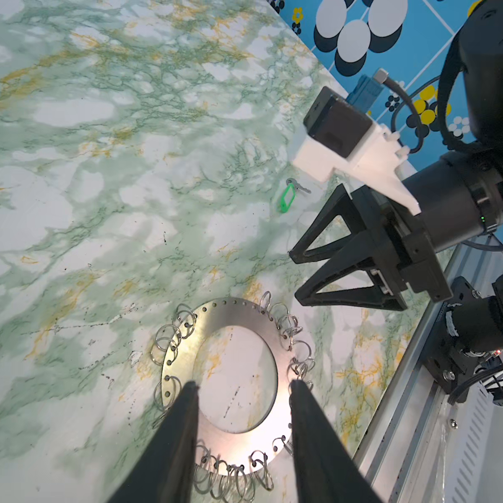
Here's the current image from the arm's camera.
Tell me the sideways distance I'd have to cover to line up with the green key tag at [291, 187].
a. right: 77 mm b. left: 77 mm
a.
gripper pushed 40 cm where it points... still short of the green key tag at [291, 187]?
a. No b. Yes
a.
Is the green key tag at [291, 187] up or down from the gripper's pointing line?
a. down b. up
a.
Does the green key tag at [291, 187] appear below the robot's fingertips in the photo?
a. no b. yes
a.
